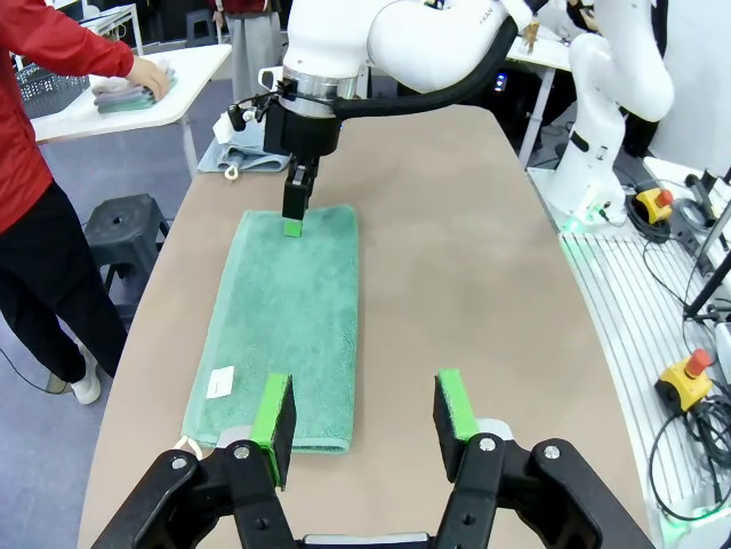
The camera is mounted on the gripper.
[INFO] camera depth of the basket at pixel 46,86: 86.0 centimetres.
